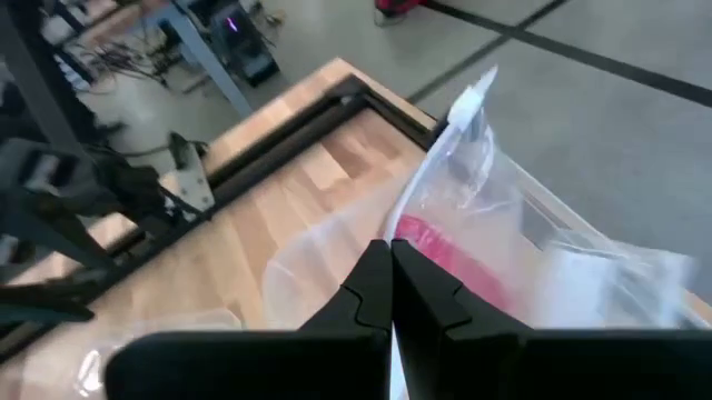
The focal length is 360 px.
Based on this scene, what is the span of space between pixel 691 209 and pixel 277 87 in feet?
6.750

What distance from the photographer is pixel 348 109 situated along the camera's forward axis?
0.560 meters

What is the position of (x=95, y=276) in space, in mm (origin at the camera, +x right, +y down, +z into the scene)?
(-380, 115, 523)

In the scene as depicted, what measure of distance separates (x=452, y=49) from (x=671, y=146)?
1074 millimetres

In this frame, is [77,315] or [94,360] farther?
[94,360]

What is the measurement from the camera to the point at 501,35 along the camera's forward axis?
5.909ft

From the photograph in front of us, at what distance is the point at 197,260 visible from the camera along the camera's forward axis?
0.503m

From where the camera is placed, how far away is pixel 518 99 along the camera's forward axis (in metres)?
1.506

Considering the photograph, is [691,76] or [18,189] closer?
[18,189]

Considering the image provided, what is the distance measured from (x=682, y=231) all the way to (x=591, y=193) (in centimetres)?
24.5

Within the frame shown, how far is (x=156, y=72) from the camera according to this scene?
10.047 ft

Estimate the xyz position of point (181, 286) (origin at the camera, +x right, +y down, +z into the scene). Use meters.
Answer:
(-0.234, 0.120, 0.485)

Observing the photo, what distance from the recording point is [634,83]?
1342 millimetres

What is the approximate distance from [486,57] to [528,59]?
19.6cm

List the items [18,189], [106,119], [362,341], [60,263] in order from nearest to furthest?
[362,341], [18,189], [60,263], [106,119]

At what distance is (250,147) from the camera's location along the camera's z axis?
23.31 inches

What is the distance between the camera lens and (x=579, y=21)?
1.650 metres
